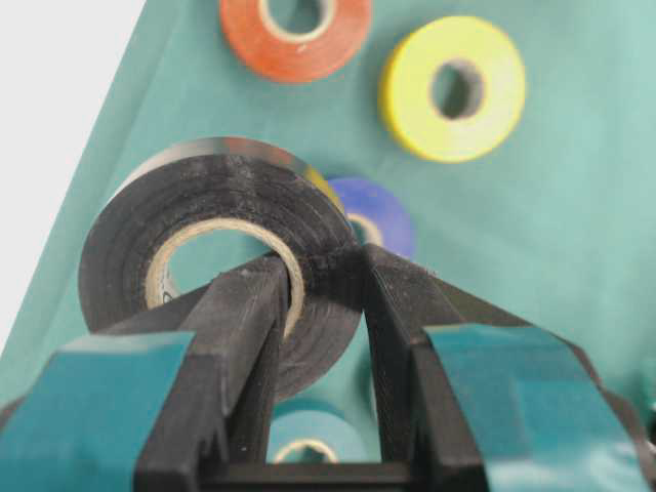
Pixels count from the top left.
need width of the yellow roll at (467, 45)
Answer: roughly 8.2 cm
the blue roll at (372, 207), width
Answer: That'd be about 2.5 cm.
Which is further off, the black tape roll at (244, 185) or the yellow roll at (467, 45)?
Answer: That would be the yellow roll.
